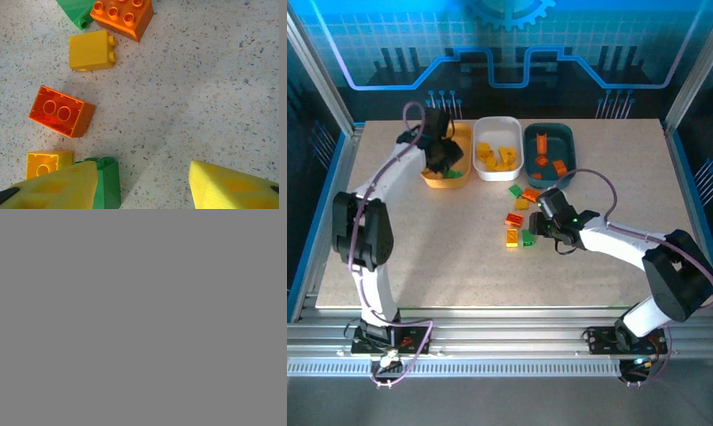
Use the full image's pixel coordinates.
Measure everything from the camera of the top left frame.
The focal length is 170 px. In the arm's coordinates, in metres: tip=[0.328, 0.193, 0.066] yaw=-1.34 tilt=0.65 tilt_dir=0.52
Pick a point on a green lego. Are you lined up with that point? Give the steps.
Green lego: at (109, 183)
Where the gripper would land if it went straight down: (156, 156)
Offset right in the image ≈ -0.033 m
Offset up in the image ≈ -0.018 m
Image right, in the arm's axes = (cos(yaw), sin(yaw)) = (cos(-1.34), sin(-1.34)) = (0.229, -0.973)
Image up, in the arm's axes = (-sin(yaw), cos(yaw)) = (0.973, 0.229)
Move = offset right × image right + offset up × image up = -0.033 × (0.229, -0.973) + (-0.018) × (0.973, 0.229) = (-0.025, 0.028) m
New position = tip + move = (0.328, 0.193) + (-0.025, 0.028) = (0.303, 0.221) m
Length of the move = √((-0.025)² + 0.028²) = 0.038 m
Lined up (within 0.02 m)? 0.038 ≥ 0.02, so no
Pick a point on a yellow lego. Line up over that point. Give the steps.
Yellow lego: at (92, 52)
Where the gripper would land if it went straight down: (156, 156)
Offset right in the image ≈ -0.052 m
Offset up in the image ≈ 0.093 m
Image right, in the arm's axes = (cos(yaw), sin(yaw)) = (cos(-1.34), sin(-1.34)) = (0.229, -0.973)
Image up, in the arm's axes = (-sin(yaw), cos(yaw)) = (0.973, 0.229)
Move = offset right × image right + offset up × image up = -0.052 × (0.229, -0.973) + 0.093 × (0.973, 0.229) = (0.079, 0.072) m
New position = tip + move = (0.328, 0.193) + (0.079, 0.072) = (0.407, 0.265) m
Length of the move = √(0.079² + 0.072²) = 0.107 m
Lined up to begin with (within 0.02 m)? 0.107 ≥ 0.02, so no
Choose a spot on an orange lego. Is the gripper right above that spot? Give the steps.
Orange lego: at (61, 112)
Where the gripper would land if it went straight down: (156, 156)
Offset right in the image ≈ -0.078 m
Offset up in the image ≈ 0.039 m
Image right, in the arm's axes = (cos(yaw), sin(yaw)) = (cos(-1.34), sin(-1.34)) = (0.229, -0.973)
Image up, in the arm's axes = (-sin(yaw), cos(yaw)) = (0.973, 0.229)
Move = offset right × image right + offset up × image up = -0.078 × (0.229, -0.973) + 0.039 × (0.973, 0.229) = (0.020, 0.085) m
New position = tip + move = (0.328, 0.193) + (0.020, 0.085) = (0.348, 0.278) m
Length of the move = √(0.020² + 0.085²) = 0.087 m
Lined up (within 0.02 m)? 0.087 ≥ 0.02, so no
